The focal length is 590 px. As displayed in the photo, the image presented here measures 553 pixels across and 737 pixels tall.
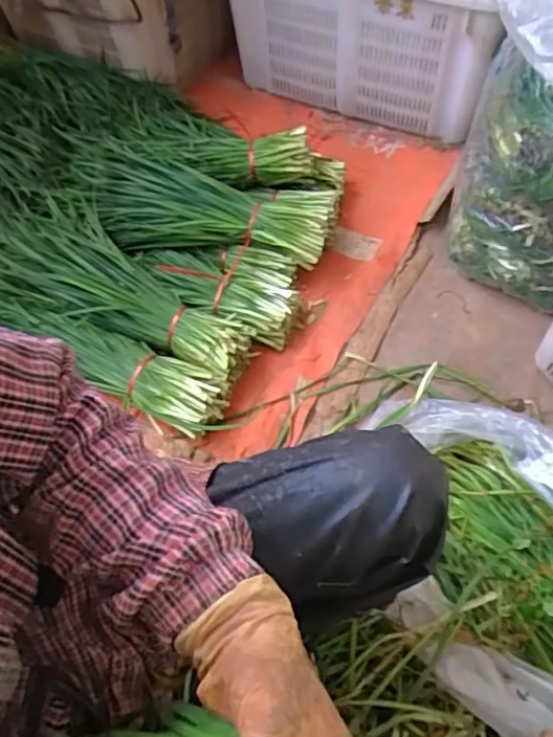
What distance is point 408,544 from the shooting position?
0.49 m

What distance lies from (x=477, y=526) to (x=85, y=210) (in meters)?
0.86

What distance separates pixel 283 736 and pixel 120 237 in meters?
0.96

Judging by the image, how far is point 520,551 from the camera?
817 millimetres

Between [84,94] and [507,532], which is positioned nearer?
[507,532]

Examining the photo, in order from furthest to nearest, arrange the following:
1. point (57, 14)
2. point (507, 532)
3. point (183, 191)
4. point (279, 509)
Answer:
point (57, 14)
point (183, 191)
point (507, 532)
point (279, 509)

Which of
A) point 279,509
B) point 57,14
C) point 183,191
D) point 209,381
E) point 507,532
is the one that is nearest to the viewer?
point 279,509

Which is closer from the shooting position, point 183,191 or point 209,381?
point 209,381

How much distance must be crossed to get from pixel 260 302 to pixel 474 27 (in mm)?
676

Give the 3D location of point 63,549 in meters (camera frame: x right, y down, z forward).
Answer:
(-0.140, 0.118, 0.397)

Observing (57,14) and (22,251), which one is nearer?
(22,251)

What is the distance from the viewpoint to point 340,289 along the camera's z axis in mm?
1134

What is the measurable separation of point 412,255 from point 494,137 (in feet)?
0.93

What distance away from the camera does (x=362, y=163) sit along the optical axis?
1.28m

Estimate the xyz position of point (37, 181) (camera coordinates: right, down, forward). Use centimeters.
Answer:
(-45.4, -35.6, 113.4)

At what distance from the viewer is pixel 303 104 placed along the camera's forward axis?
139.1cm

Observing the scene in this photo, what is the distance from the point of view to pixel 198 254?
110.8cm

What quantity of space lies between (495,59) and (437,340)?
0.51 metres

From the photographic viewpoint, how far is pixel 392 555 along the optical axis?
1.612 ft

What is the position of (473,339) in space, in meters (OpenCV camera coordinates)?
(0.363, -0.053, 1.073)

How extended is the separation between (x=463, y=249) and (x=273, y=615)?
2.988 ft

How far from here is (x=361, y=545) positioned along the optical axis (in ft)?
1.61

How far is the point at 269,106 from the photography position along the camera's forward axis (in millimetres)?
1439
